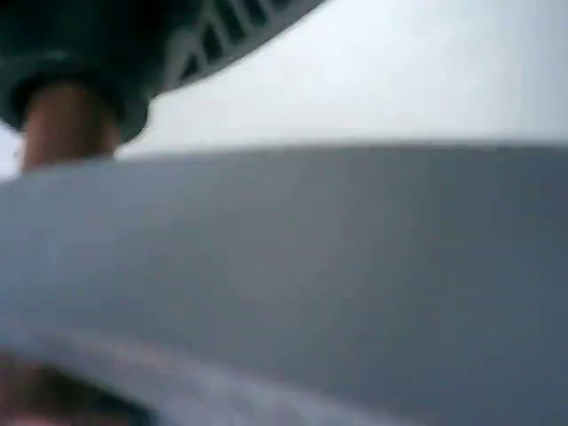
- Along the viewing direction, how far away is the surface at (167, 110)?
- 16.0 in
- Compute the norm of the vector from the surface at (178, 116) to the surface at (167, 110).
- 0.5 in
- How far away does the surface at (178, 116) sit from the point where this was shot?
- 16.1 in
